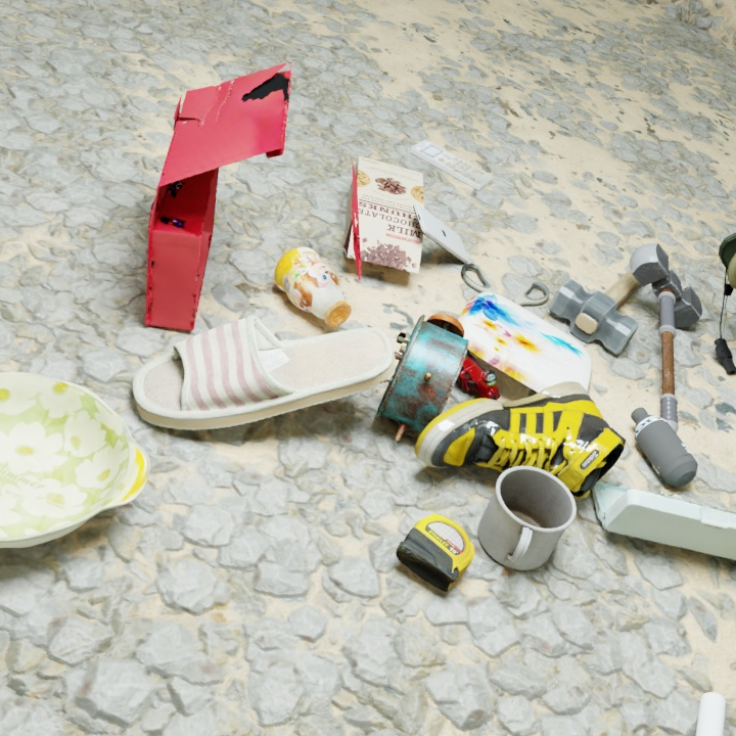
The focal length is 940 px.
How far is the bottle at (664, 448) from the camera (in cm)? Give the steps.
Edge pixels: (636, 408), (689, 483)
True size across the line of sight ≈ 11.0 cm
Size in pixels = √((689 − 636)² + (483 − 408)²) = 92 px
Depth = focal length × true size ÷ size in pixels = 940 × 11.0 ÷ 92 = 112.4 cm
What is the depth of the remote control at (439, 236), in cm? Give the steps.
Edge pixels: (415, 213), (471, 260)
True size across the line of sight ≈ 10.0 cm
Size in pixels = √((471 − 415)² + (260 − 213)²) = 73 px
Depth = focal length × true size ÷ size in pixels = 940 × 10.0 ÷ 73 = 128.8 cm
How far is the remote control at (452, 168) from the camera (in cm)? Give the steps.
Edge pixels: (415, 144), (488, 184)
True size across the line of sight ≈ 13.7 cm
Size in pixels = √((488 − 415)² + (184 − 144)²) = 83 px
Depth = focal length × true size ÷ size in pixels = 940 × 13.7 ÷ 83 = 155.2 cm
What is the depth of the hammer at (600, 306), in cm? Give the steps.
Edge pixels: (647, 244), (585, 342)
True size across the line of sight ≈ 17.2 cm
Size in pixels = √((647 − 585)² + (342 − 244)²) = 116 px
Depth = focal length × true size ÷ size in pixels = 940 × 17.2 ÷ 116 = 139.4 cm
